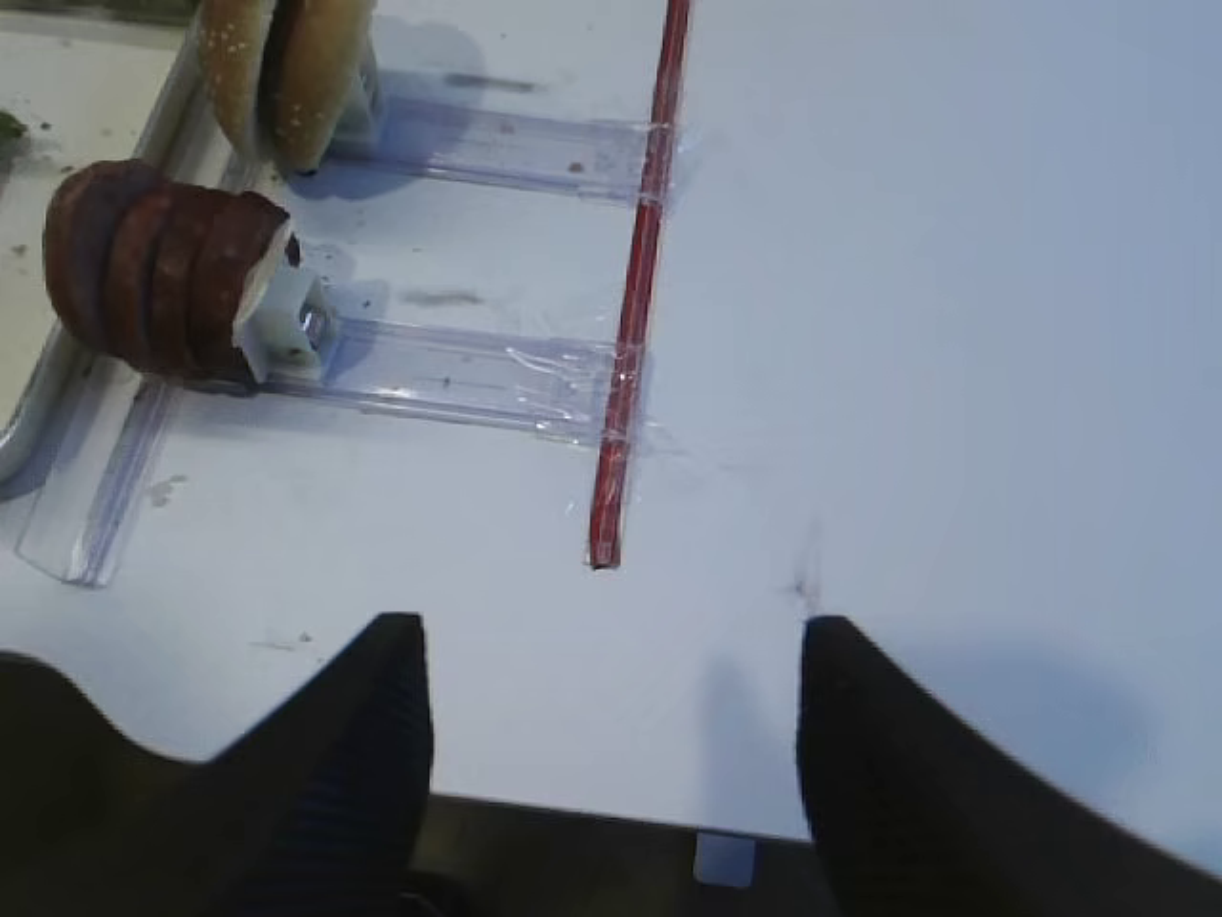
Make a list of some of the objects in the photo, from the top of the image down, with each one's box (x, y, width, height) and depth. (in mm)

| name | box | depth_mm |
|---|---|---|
| red strip | [590, 0, 101, 569] | 325 |
| brown sliced bread bun | [197, 0, 80, 159] | 302 |
| brown sliced bread bun | [260, 0, 116, 172] | 311 |
| metal tray | [0, 11, 195, 470] | 380 |
| clear plastic strip | [330, 97, 340, 109] | 389 |
| brown sliced bread bun | [44, 160, 120, 192] | 278 |
| brown sliced bread bun | [103, 185, 71, 184] | 285 |
| brown sliced bread bun | [149, 185, 82, 193] | 296 |
| brown sliced bread bun | [189, 193, 99, 187] | 298 |
| clear plastic strip | [265, 319, 350, 126] | 343 |
| clear plastic strip | [17, 359, 159, 227] | 312 |

